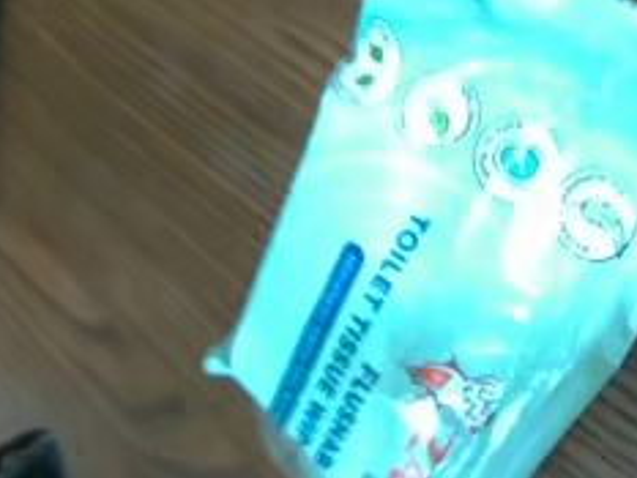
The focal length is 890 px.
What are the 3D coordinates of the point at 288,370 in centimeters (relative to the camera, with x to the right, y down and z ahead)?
(-0.5, 2.5, 17.4)

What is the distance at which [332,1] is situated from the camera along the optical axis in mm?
197

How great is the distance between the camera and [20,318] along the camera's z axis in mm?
321

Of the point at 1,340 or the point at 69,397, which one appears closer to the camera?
the point at 69,397

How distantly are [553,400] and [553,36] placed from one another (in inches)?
2.42

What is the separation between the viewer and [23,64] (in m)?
0.299

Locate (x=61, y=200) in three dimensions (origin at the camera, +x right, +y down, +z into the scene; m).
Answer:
(-0.080, -0.013, 0.292)

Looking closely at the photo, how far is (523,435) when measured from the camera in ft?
0.509

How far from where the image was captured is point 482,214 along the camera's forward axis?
146 mm

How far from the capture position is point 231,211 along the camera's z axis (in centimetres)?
23.1

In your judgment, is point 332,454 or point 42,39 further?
point 42,39

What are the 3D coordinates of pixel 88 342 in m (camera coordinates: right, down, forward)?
(-0.070, 0.032, 0.291)

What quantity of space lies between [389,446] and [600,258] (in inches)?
2.11

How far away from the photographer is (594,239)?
138 mm

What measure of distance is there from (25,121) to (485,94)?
0.669ft

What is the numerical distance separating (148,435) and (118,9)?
124 millimetres

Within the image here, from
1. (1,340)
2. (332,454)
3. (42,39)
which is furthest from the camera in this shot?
(1,340)

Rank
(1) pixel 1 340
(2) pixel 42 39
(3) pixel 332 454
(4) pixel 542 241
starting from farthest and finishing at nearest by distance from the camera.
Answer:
1. (1) pixel 1 340
2. (2) pixel 42 39
3. (3) pixel 332 454
4. (4) pixel 542 241

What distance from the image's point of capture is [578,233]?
139mm

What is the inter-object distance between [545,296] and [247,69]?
0.350 feet

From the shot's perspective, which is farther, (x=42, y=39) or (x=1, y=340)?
(x=1, y=340)

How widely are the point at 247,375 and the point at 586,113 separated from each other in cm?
8.6

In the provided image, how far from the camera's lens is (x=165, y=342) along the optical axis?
260 millimetres
